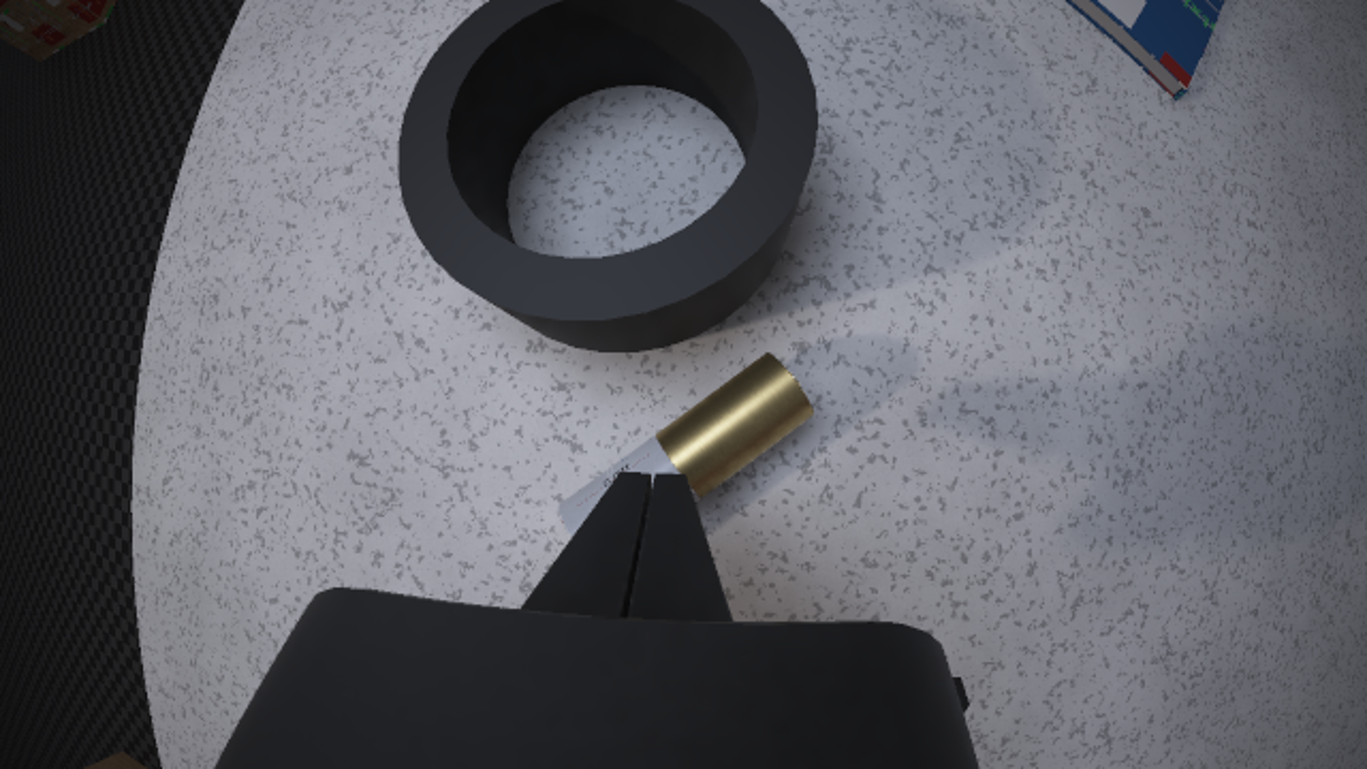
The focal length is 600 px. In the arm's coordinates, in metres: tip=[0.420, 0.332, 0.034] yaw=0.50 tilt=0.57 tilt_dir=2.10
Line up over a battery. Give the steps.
Battery: at (710, 436)
Going straight down, the gripper lands at: (662, 482)
Offset right in the picture ≈ 0.011 m
Offset up in the picture ≈ 0.011 m
Picture right, in the arm's axes = (cos(yaw), sin(yaw)) = (cos(0.50), sin(0.50)) = (0.878, 0.479)
Picture up, in the arm's axes = (-sin(yaw), cos(yaw)) = (-0.479, 0.878)
Move = offset right × picture right + offset up × picture up = 0.011 × (0.878, 0.479) + 0.011 × (-0.479, 0.878) = (0.004, 0.015) m
Goal = tip + move = (0.420, 0.332) + (0.004, 0.015) = (0.424, 0.347) m
Distance to move = √(0.004² + 0.015²) = 0.016 m
Already lined up (within 0.02 m)? 0.016 < 0.02, so yes
